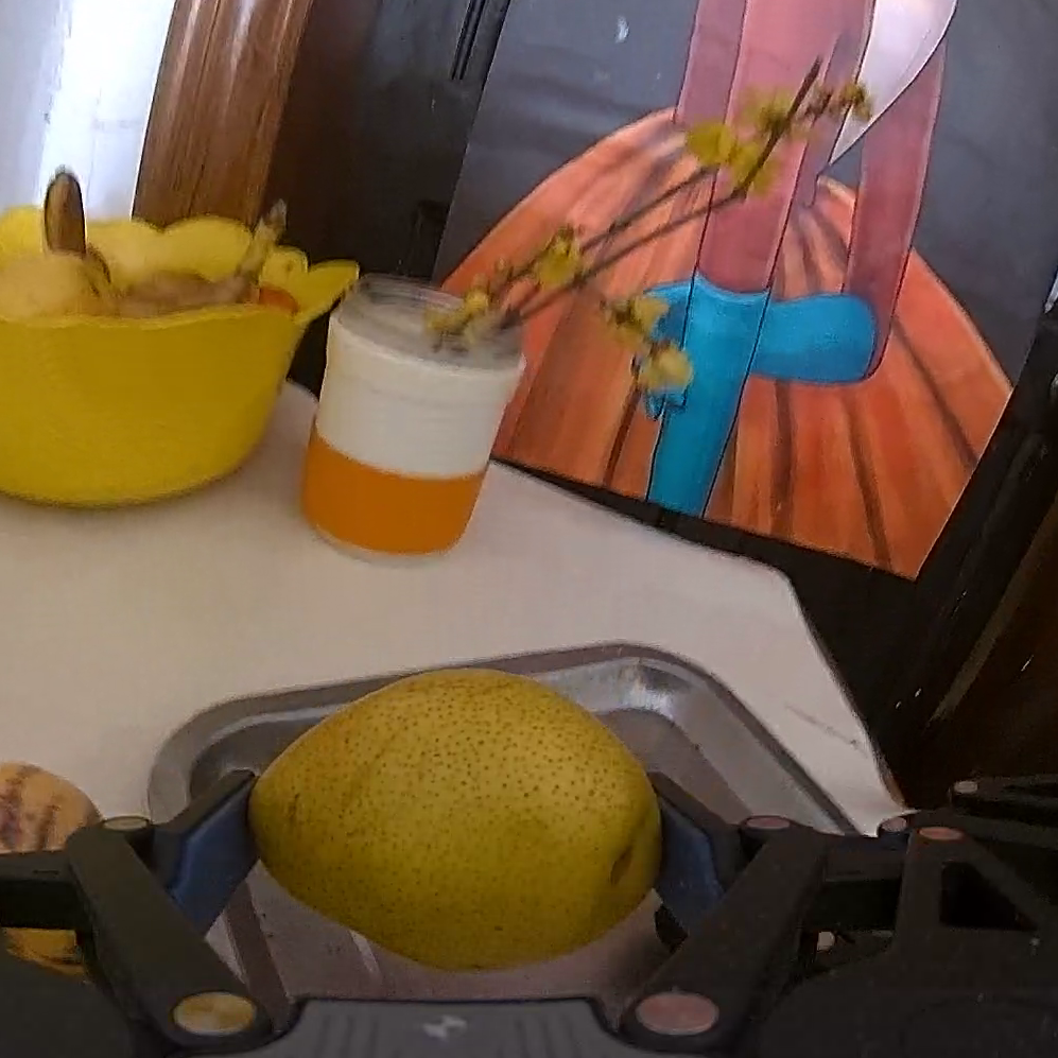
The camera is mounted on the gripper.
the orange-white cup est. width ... 7.3 cm.
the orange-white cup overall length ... 11.2 cm.
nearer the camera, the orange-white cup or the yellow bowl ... The yellow bowl.
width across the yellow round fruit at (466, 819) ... 6.0 cm.
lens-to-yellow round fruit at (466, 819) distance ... 11.2 cm.
